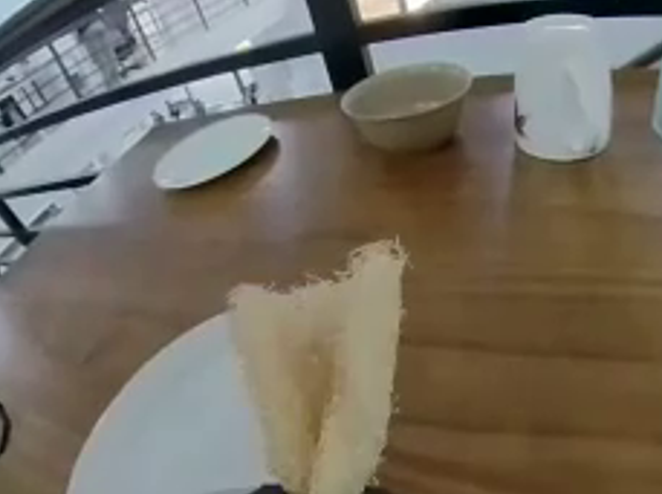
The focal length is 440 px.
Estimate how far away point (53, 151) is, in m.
3.39
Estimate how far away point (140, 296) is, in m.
0.35
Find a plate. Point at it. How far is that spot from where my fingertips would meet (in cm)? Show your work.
Where the fingertips would meet: pixel (309, 483), depth ≈ 10.7 cm
Plate: pixel (221, 148), depth ≈ 50.3 cm
Forward = object depth - fingertip depth = 50.3 - 10.7 = 39.6 cm
Right of the fingertips ≈ -13.1 cm
Down from the fingertips ≈ -20.6 cm
Distance = √(forward² + right² + down²) = √(39.6² + (-13.1)² + (-20.6)²) = 46.5 cm
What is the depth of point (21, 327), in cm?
37.1
